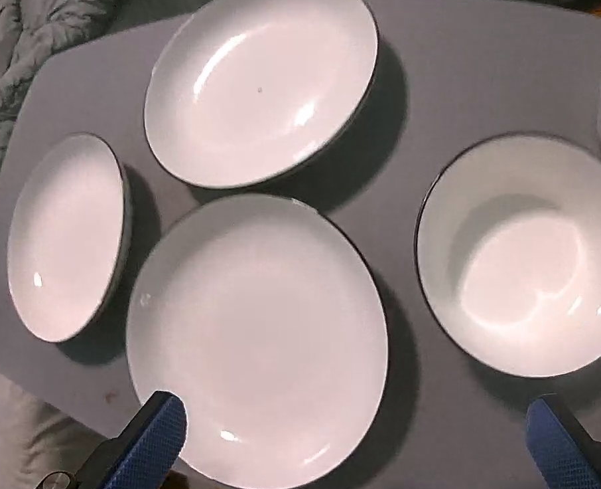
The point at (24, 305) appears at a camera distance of 29.9 cm.
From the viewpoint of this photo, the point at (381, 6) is 25.8 cm away.
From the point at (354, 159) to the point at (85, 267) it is 22.3 cm.
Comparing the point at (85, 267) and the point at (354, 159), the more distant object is the point at (85, 267).
